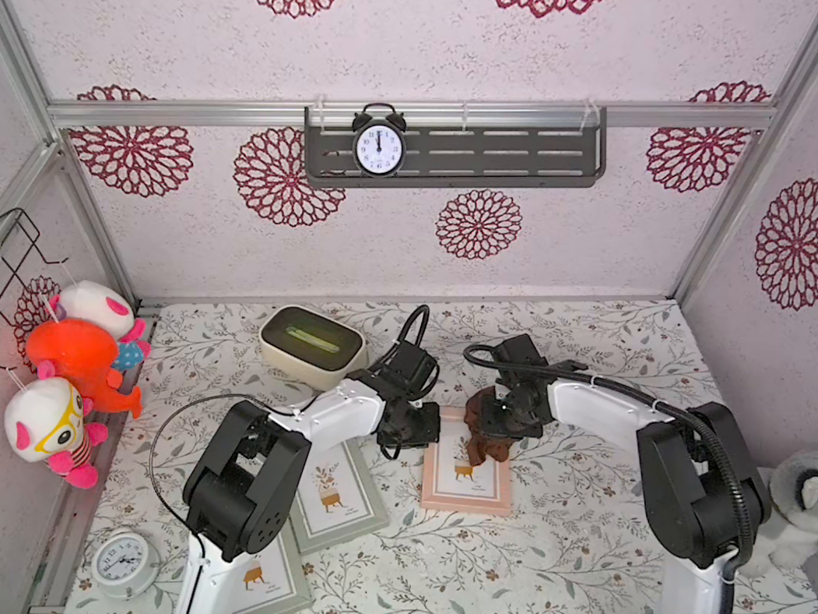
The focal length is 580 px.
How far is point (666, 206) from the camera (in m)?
1.117
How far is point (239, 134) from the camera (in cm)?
99.1
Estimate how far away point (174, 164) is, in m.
1.034
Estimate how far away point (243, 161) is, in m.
1.032
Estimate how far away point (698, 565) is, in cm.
54.9
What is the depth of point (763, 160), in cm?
99.6
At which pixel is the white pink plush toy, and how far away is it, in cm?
(96, 303), 95.8 cm
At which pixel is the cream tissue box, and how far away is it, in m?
(298, 346), 1.079 m
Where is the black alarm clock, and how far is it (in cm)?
(379, 130), 90.7 cm
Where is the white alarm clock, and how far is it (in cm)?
(126, 562), 84.7 cm
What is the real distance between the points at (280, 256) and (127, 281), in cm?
33.3
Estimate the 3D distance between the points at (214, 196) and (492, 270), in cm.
58.4
